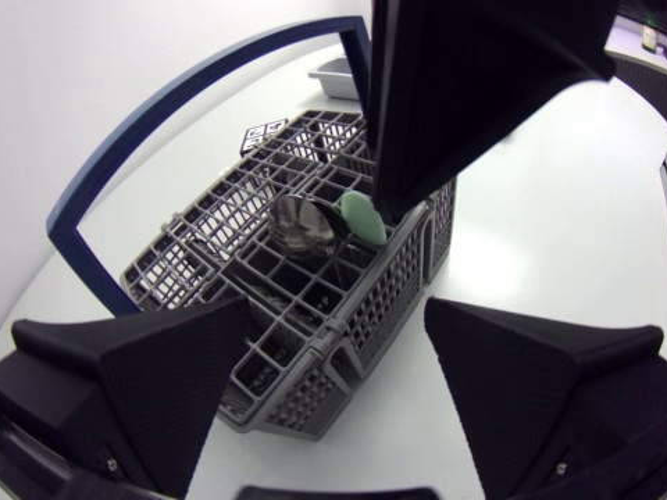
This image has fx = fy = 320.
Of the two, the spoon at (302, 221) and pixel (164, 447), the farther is the spoon at (302, 221).
